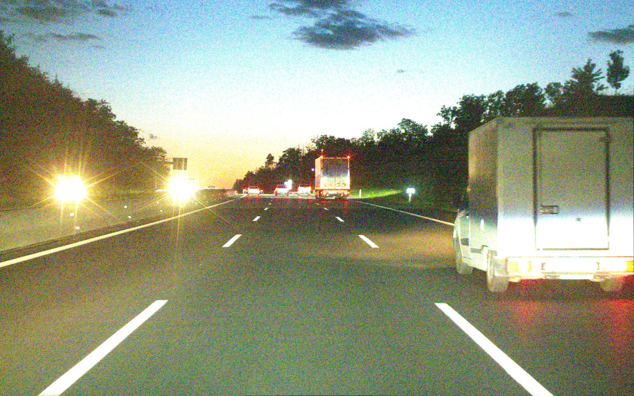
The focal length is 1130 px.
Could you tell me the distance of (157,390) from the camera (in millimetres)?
8182

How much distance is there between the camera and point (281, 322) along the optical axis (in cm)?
1201

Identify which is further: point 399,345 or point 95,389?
point 399,345

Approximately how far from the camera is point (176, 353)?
32.7 ft

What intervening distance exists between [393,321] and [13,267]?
355 inches

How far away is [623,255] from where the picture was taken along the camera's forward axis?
13.5 meters

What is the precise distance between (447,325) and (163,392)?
15.2 feet

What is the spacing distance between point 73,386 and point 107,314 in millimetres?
4417

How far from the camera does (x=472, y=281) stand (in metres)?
17.1

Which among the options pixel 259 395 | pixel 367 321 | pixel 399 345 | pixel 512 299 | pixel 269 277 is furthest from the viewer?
pixel 269 277

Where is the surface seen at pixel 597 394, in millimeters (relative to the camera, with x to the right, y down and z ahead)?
(2038, 1439, 8159)

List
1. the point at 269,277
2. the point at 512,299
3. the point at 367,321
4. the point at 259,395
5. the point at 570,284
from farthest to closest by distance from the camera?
1. the point at 269,277
2. the point at 512,299
3. the point at 570,284
4. the point at 367,321
5. the point at 259,395

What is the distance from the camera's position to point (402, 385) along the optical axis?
8.47 meters

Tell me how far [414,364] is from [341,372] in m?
0.80

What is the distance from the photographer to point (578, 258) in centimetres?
1334

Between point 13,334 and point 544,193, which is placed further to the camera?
point 544,193

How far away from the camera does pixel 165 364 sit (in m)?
9.34

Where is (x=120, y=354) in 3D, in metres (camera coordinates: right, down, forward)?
(-1.69, 1.39, 9.86)

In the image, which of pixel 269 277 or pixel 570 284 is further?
pixel 269 277

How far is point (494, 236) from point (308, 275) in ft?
12.3

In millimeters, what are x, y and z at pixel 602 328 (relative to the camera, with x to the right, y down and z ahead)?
(3002, 1393, 11797)

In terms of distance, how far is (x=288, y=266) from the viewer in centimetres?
1979

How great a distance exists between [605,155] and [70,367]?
7.17 m
